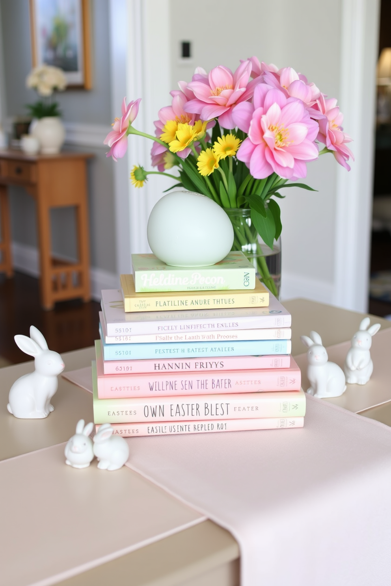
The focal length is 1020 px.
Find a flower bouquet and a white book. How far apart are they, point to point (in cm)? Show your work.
Flower bouquet: pixel (240, 143), depth ≈ 121.0 cm
White book: pixel (188, 319), depth ≈ 111.4 cm
Difference in the image plane ≈ 21.4 cm
Depth difference = 121.0 - 111.4 = 9.6 cm
Total distance = √(difference in the image plane² + depth difference²) = √(21.4² + 9.6²) = 23.5 cm
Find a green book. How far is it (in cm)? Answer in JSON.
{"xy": [193, 276], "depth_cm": 114.4}
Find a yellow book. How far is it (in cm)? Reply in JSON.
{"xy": [191, 298], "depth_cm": 113.1}
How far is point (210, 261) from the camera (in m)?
1.167
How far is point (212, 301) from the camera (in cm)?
113.5
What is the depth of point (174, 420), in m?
1.111
